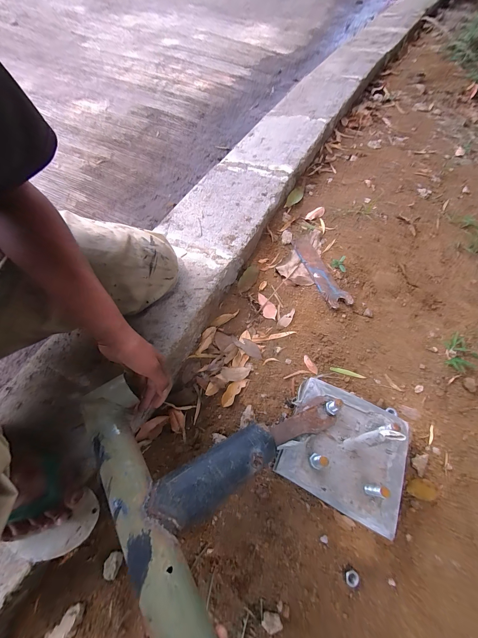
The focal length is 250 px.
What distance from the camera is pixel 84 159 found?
930 millimetres

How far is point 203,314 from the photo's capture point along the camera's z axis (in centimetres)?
60.4

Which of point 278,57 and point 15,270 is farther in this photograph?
point 278,57

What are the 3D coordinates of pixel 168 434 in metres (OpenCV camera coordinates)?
(-0.149, 0.244, 0.536)

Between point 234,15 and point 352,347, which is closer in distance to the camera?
point 352,347

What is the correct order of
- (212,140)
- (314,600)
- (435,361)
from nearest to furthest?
1. (314,600)
2. (435,361)
3. (212,140)

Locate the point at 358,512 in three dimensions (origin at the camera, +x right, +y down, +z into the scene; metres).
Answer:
(0.196, 0.318, 0.416)

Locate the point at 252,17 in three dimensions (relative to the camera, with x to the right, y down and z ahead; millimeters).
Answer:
(93, -2031, 1702)

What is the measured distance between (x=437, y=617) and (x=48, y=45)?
2506mm

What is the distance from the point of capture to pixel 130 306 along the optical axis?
499mm

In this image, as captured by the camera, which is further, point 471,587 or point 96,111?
point 96,111

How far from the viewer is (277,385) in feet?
1.913

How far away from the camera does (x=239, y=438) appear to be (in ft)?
1.402

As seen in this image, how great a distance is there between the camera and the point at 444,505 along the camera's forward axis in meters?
0.494

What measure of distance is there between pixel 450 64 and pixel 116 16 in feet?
6.343

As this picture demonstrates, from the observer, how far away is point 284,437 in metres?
0.465

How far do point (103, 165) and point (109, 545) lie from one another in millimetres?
1099

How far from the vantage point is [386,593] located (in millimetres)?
438

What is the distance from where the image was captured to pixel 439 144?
40.17 inches

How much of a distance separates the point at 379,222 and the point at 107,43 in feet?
5.985

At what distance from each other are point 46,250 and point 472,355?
89.8 centimetres

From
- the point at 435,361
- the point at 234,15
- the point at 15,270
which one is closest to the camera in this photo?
the point at 15,270

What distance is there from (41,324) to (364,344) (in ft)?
2.220
